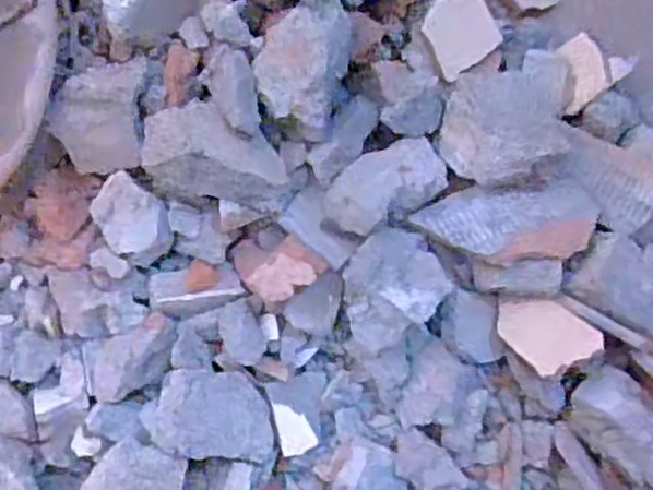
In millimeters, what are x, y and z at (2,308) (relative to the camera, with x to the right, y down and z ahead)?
(-205, 40, 472)

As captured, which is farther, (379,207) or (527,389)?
(527,389)

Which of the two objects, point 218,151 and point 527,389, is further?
point 527,389

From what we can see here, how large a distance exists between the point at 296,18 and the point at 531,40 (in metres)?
0.17

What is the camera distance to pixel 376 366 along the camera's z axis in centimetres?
48.1

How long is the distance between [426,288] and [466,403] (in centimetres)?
8.5

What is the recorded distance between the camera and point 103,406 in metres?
0.45

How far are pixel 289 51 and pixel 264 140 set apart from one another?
0.172 ft

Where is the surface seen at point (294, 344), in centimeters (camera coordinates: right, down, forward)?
(-2.0, 6.1, 47.0)

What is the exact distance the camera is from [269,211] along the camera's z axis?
18.02 inches

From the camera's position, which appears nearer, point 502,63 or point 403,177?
point 403,177

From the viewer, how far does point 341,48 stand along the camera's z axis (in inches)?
17.20

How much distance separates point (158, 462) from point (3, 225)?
7.08 inches

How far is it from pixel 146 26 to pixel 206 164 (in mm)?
85

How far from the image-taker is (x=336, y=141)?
1.487 ft

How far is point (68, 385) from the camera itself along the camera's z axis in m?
0.46

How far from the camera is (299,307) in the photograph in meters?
0.46

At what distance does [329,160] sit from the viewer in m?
0.45

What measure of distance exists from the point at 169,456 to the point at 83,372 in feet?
0.24

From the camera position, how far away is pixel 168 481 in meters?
0.45

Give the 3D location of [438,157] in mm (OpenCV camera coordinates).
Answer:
(66, -52, 463)
